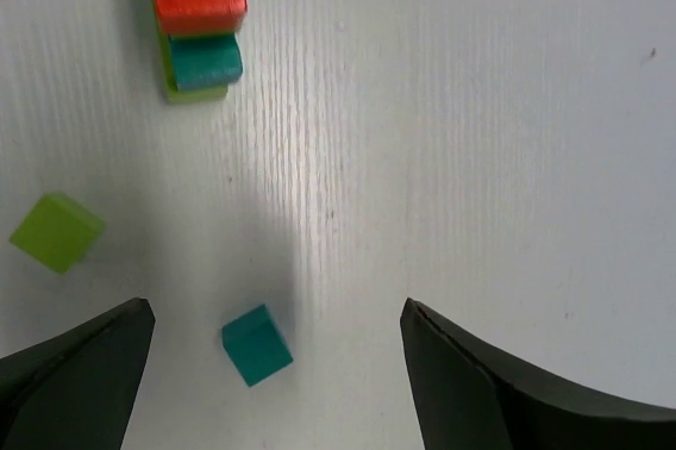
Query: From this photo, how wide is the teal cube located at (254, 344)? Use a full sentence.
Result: In reality, the teal cube located at (254, 344) is 1.0 inches wide.
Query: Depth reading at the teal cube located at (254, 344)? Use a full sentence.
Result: The teal cube located at (254, 344) is at a depth of 8.5 inches.
